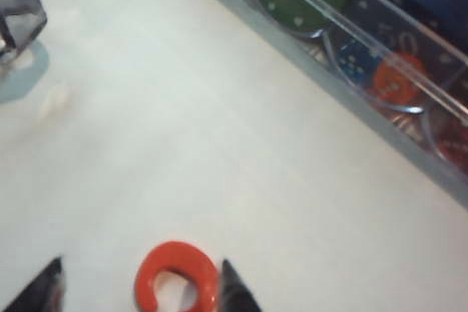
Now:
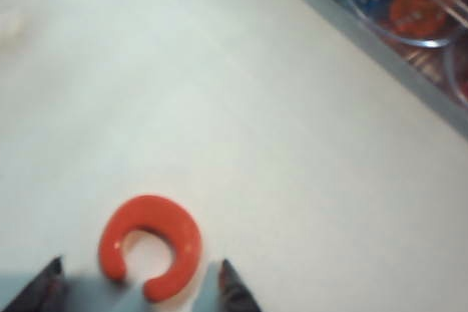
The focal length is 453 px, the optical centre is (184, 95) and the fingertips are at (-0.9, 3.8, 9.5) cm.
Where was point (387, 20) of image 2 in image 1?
[372, 88]
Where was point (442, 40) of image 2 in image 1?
[418, 108]
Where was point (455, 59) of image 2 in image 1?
[431, 123]
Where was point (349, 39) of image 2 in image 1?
[341, 103]
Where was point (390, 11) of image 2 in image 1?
[374, 81]
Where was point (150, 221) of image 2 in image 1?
[176, 264]
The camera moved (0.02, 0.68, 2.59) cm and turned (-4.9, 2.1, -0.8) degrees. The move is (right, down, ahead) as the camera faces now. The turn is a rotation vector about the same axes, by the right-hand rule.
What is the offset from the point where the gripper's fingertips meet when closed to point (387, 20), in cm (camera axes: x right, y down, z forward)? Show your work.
In image 1: (372, 88)
Lens distortion: small
With the camera's turn undone = (372, 88) rotated by (4.9, -2.1, 0.8) degrees = (354, 52)
Parallax in x = 354 − 387 = -33 px
Pixels from centre = 354 − 184 = 170 px
Depth = (focal length × move right − pixels from centre × move ahead) / parallax = (453 × 0.02 − 170 × 2.59) / (-33) = (9.06 − 440.3) / (-33) = -431.24 / (-33) = 13.1 cm
Right of the camera = (x − centre x) × depth / focal length = (387 − 184) × 13.1 / 453 = 5.9 cm
Down from the camera = (y − centre y) × depth / focal length = (20 − 95) × 13.1 / 453 = -2.2 cm
Offset = (right, down, depth) − fingertips = (5.9, -2.2, 13.1) − (-0.9, 3.8, 9.5) = (6.8, -6.0, 3.6) cm
Would the fingertips close on that exact spot? no
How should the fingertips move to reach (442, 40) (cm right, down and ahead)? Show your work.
In image 1: (418, 108)
Lens distortion: small
With the camera's turn undone = (418, 108) rotated by (4.9, -2.1, 0.8) degrees = (398, 72)
Parallax in x = 398 − 442 = -44 px
Pixels from centre = 398 − 184 = 214 px
Depth = (focal length × move right − pixels from centre × move ahead) / parallax = (453 × 0.02 − 214 × 2.59) / (-44) = (9.06 − 554.26) / (-44) = -545.2 / (-44) = 12.4 cm
Right of the camera = (x − centre x) × depth / focal length = (442 − 184) × 12.4 / 453 = 7.1 cm
Down from the camera = (y − centre y) × depth / focal length = (40 − 95) × 12.4 / 453 = -1.5 cm
Offset = (right, down, depth) − fingertips = (7.1, -1.5, 12.4) − (-0.9, 3.8, 9.5) = (8.0, -5.3, 2.9) cm
Would the fingertips close on that exact spot? no
